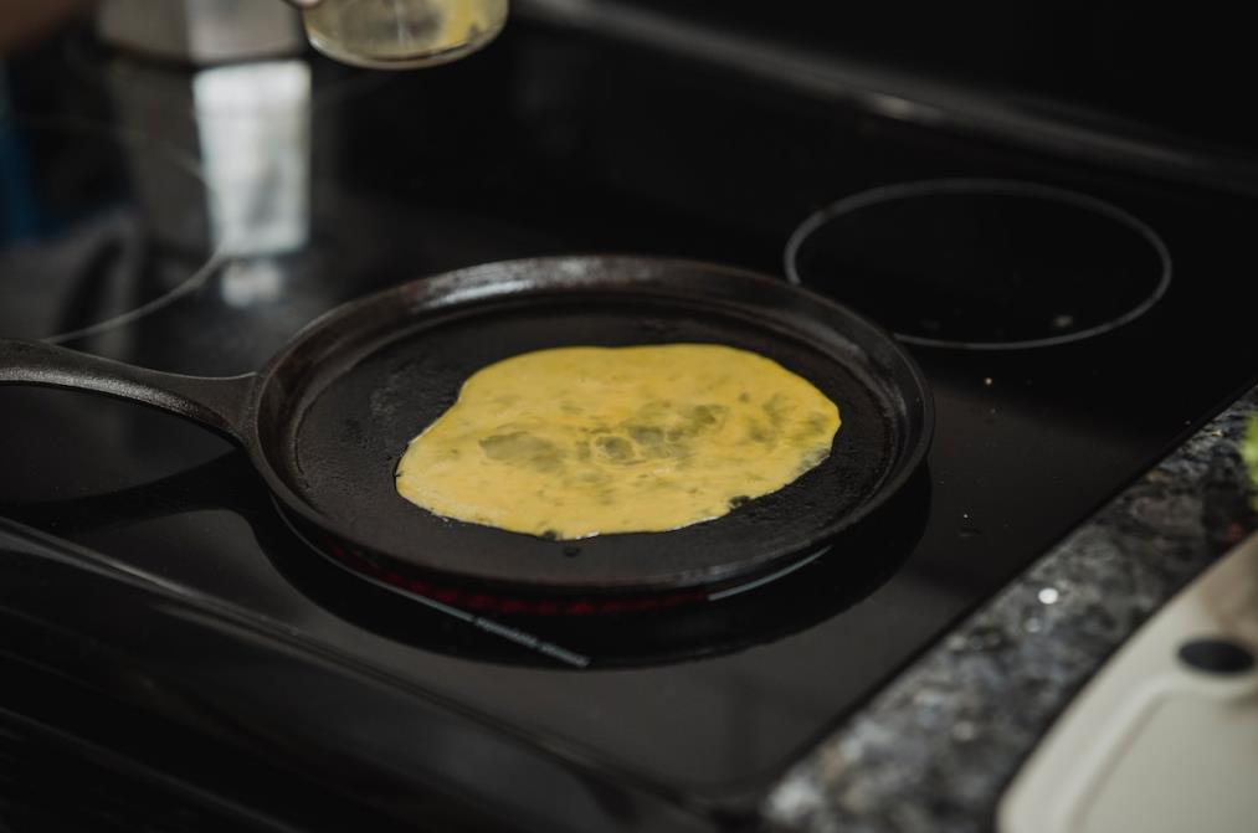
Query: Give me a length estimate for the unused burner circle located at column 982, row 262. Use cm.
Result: Probably 17.1 cm.
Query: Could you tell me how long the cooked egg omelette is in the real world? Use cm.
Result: It measures roughly 16.9 cm.
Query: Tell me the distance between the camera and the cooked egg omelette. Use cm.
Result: Looks like 97.4 cm.
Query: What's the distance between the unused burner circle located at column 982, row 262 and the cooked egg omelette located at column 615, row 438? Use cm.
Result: Just about 24.3 cm.
